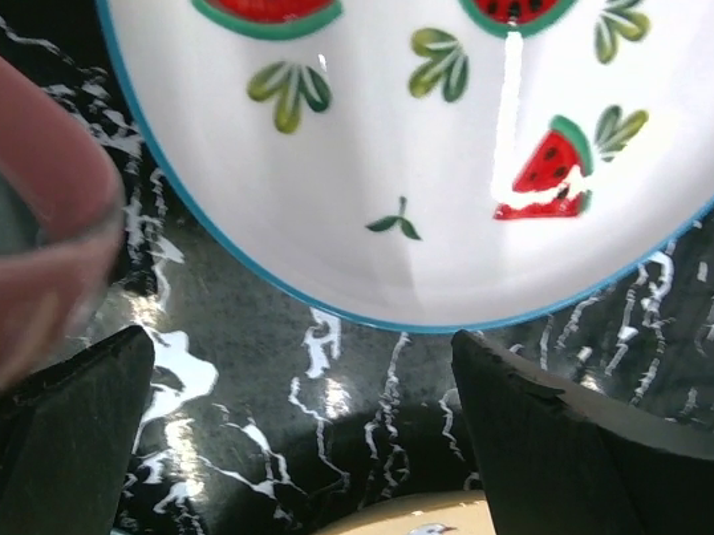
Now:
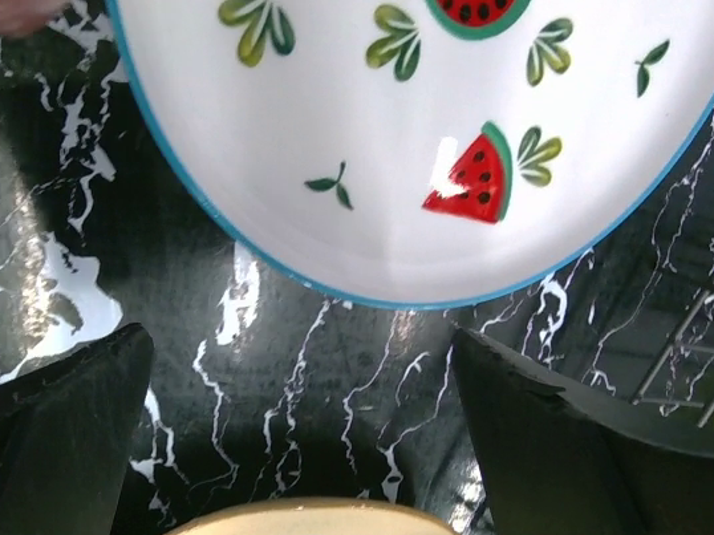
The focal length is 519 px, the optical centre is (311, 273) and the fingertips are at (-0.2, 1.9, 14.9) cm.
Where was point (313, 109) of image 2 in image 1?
[362, 154]
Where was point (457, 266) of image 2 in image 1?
[542, 270]
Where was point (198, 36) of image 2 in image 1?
[232, 119]
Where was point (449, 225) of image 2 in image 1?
[527, 230]
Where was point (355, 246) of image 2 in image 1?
[428, 274]
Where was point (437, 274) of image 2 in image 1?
[521, 283]
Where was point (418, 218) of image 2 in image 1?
[491, 232]
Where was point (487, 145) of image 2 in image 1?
[558, 139]
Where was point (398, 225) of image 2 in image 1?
[472, 243]
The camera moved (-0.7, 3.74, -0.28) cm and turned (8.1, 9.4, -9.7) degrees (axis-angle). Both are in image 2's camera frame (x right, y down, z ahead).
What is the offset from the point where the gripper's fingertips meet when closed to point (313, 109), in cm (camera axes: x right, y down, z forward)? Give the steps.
Same point in image 1: (362, 154)
Lens distortion: small
Corrected for the turn = (362, 154) rotated by (-8.1, -9.4, 9.7) degrees = (289, 232)
Disparity in y = 232 − 109 = 123 px
Pixels from centre = 232 − 273 = -41 px
Depth = (focal length × move down − pixels from centre × move ahead) / disparity = (519 × 3.74 − (-41) × (-0.28)) / 123 = (1941.06 − 11.48) / 123 = 1929.58 / 123 = 15.7 cm
Right of the camera = (x − centre x) × depth / focal length = (313 − 311) × 15.7 / 519 = 0.1 cm
Down from the camera = (y − centre y) × depth / focal length = (109 − 273) × 15.7 / 519 = -5.0 cm
From the fingertips = (right, down, depth) − fingertips = (0.1, -5.0, 15.7) − (-0.2, 1.9, 14.9) = (0.3, -6.9, 0.8) cm
Between the fingers? no
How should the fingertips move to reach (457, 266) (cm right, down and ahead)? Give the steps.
Same point in image 1: (542, 270)
Lens distortion: small
Corrected for the turn = (542, 270) rotated by (-8.1, -9.4, 9.7) degrees = (440, 372)
Disparity in y = 372 − 266 = 106 px
Pixels from centre = 372 − 273 = 99 px
Depth = (focal length × move down − pixels from centre × move ahead) / disparity = (519 × 3.74 − 99 × (-0.28)) / 106 = (1941.06 − (-27.72)) / 106 = 1968.78 / 106 = 18.6 cm
Right of the camera = (x − centre x) × depth / focal length = (457 − 311) × 18.6 / 519 = 5.2 cm
Down from the camera = (y − centre y) × depth / focal length = (266 − 273) × 18.6 / 519 = -0.3 cm
From the fingertips = (right, down, depth) − fingertips = (5.2, -0.3, 18.6) − (-0.2, 1.9, 14.9) = (5.4, -2.2, 3.7) cm
Between the fingers? no
